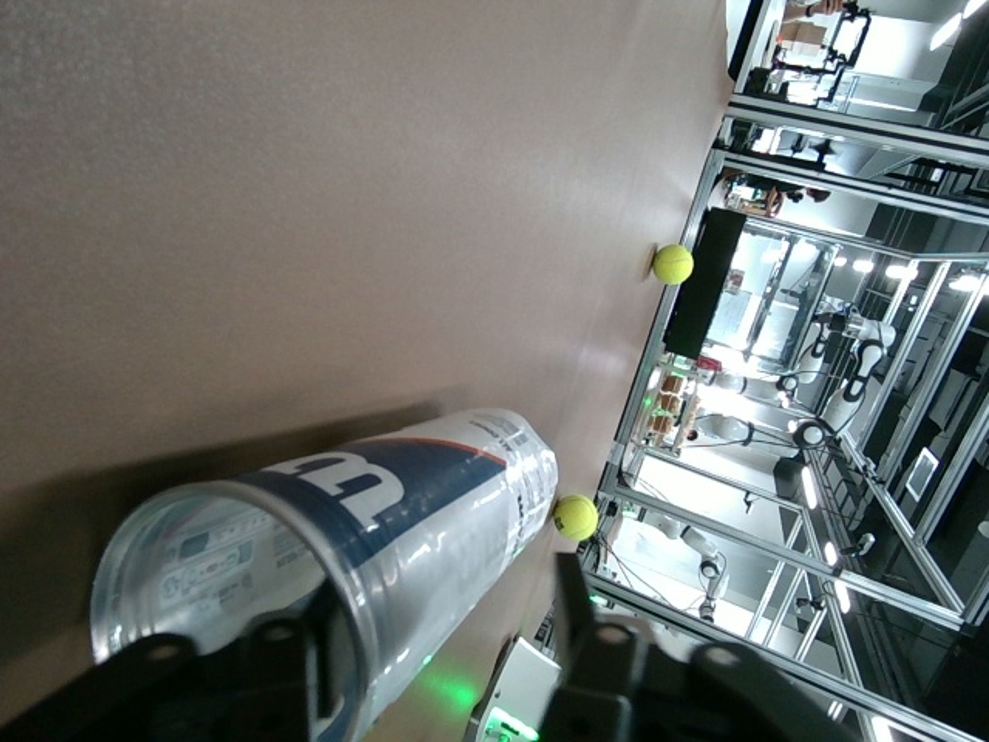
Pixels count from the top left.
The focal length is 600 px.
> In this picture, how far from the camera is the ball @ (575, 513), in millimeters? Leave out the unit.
891
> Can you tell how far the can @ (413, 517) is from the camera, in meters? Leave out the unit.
0.163
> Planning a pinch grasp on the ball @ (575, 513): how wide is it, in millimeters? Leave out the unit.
65
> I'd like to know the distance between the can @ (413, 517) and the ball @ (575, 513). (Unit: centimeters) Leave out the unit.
75.9
